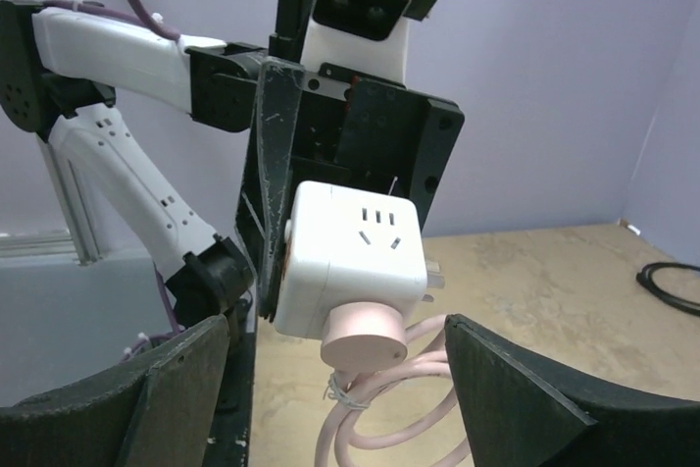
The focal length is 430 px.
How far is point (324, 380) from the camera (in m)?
0.506
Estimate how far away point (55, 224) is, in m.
0.849
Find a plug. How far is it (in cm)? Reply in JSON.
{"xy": [353, 287], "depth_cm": 16.9}
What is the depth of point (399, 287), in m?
0.171
